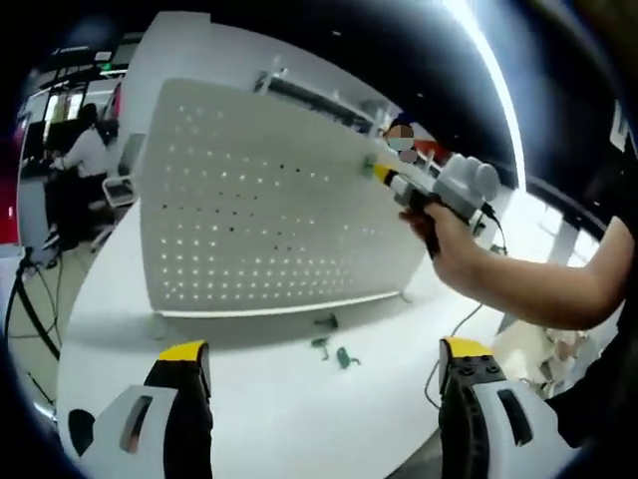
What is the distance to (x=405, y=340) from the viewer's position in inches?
17.84

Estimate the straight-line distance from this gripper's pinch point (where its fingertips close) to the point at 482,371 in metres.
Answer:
0.098

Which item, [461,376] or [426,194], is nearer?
[461,376]

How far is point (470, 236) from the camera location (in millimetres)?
206

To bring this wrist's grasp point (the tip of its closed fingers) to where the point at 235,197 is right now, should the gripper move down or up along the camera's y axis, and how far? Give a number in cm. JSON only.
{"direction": "up", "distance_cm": 11.5}

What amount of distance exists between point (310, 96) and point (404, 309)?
7.980ft

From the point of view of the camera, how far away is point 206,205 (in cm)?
25.1

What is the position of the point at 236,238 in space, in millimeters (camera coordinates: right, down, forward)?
(-127, -10, 298)

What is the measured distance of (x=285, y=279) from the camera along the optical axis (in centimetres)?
38.6

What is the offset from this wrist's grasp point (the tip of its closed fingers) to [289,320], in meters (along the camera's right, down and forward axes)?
(-0.064, 0.105, 0.286)

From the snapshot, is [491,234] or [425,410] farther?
[491,234]

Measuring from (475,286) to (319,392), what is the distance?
10.67 inches

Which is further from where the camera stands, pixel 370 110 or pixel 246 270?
pixel 370 110

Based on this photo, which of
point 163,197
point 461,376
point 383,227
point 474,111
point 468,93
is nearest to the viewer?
point 461,376

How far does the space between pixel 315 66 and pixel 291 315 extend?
122.43 inches

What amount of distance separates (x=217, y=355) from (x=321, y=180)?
0.325 m

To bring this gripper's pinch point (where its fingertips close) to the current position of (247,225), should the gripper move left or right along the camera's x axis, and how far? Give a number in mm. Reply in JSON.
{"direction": "left", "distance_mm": 107}

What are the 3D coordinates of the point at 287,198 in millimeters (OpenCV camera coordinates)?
(-52, -69, 308)

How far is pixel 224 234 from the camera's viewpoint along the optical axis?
11.23 inches

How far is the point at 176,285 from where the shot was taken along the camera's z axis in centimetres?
27.9

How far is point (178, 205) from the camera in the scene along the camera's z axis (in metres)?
0.230

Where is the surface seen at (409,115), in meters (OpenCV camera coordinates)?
(1.647, -2.445, 3.230)

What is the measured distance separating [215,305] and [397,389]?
37.0 cm

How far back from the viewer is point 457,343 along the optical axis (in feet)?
0.292

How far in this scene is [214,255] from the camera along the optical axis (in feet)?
0.960

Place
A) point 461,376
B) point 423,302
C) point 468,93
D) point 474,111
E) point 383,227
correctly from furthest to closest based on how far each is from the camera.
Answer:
point 474,111 > point 468,93 > point 423,302 > point 383,227 > point 461,376

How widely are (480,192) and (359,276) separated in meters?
0.352
